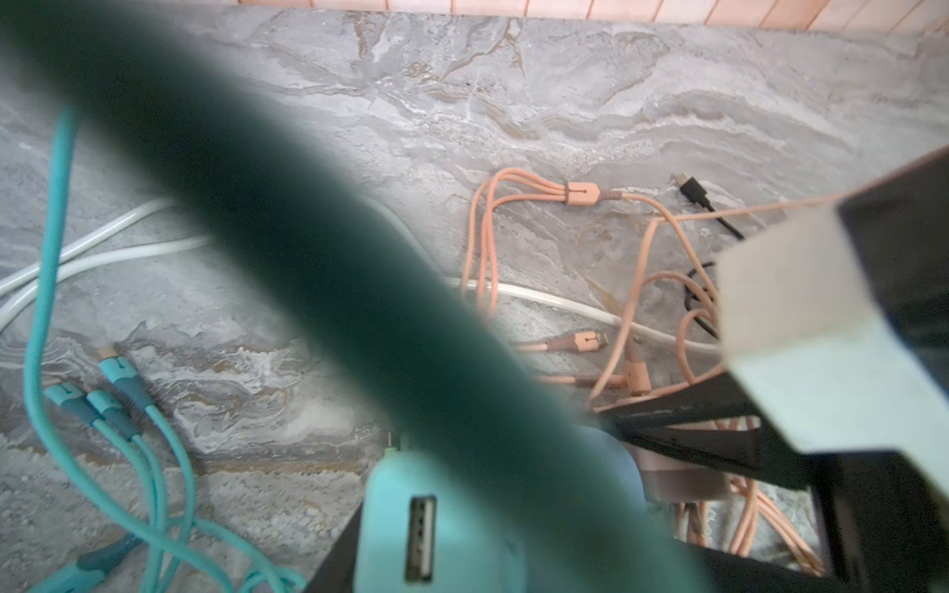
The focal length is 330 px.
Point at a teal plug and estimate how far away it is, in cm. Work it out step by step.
Position in the image: (100, 400)
Opposite edges: (93, 391), (135, 436)
Span in pixels = √((135 - 93)² + (436 - 391)²) = 62 px
True span ≈ 3.1 cm
Depth = focal length · true span / span in pixels = 330 · 3.1 / 62 = 16.5 cm
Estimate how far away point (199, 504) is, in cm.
15.8
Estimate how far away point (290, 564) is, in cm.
15.4
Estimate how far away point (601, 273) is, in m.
0.225
